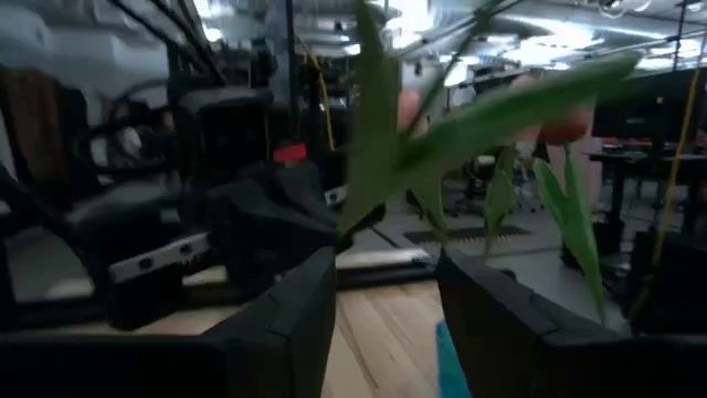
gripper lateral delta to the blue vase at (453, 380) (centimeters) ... right by 9.4
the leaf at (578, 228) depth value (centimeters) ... 25.2
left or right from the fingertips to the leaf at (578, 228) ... right
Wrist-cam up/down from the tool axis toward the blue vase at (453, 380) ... down
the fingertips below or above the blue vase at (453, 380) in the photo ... above
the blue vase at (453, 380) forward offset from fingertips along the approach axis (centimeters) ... 19.8
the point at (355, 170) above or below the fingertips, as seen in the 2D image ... above
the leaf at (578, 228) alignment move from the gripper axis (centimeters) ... right by 14.6; down by 5.1
